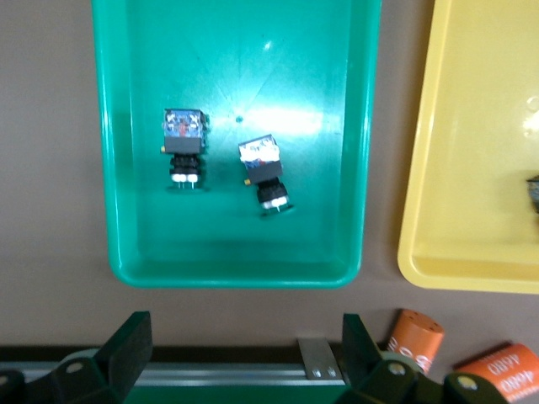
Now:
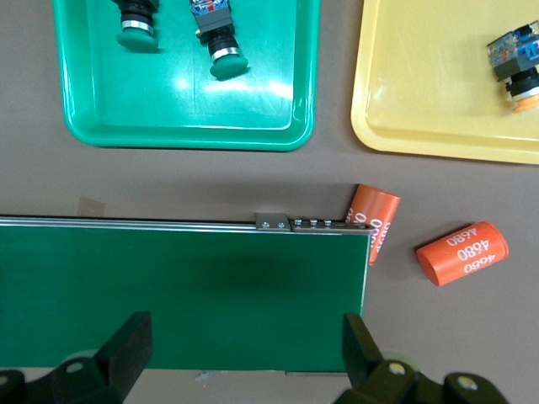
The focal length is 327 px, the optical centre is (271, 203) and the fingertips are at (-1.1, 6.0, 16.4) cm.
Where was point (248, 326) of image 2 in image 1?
out of view
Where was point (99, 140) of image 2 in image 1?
[145, 283]
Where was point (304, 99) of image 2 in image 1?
[351, 249]
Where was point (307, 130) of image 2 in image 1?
[354, 272]
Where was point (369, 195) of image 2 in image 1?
[413, 329]
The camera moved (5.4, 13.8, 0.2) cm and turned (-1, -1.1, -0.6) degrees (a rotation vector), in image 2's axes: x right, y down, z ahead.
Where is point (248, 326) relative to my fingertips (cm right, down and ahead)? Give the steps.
In image 1: out of view, so can't triangulate
Depth by eye ≈ 32.4 cm
Right of the camera = (x - centre x) · depth / focal length = (248 - 271) · 32.4 / 327 = -2.3 cm
Down from the camera = (y - centre y) · depth / focal length = (326 - 203) · 32.4 / 327 = 12.2 cm
From the fingertips = (right, down, depth) - fingertips = (-2.3, 12.2, 32.4) - (-1.1, 6.0, 16.4) = (-1.2, 6.2, 16.0) cm
Between the fingers? no
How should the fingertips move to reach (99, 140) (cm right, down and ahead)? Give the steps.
In image 1: (145, 283)
Lens distortion: small
Corrected for the turn = (145, 283) rotated by (1, 1.1, 0.6) degrees = (152, 275)
Parallax in y = 275 - 140 = 135 px
Pixels from centre = 275 - 203 = 72 px
Depth = (focal length · move down - pixels from centre · move ahead) / parallax = (327 · 13.8 - 72 · 0.2) / 135 = (4512.6 - 14.4) / 135 = 4498.2 / 135 = 33.3 cm
Right of the camera ≈ -17.7 cm
Down from the camera ≈ -6.4 cm
From the fingertips = (right, down, depth) - fingertips = (-17.7, -6.4, 33.3) - (-1.1, 6.0, 16.4) = (-16.6, -12.4, 16.9) cm
Between the fingers? no
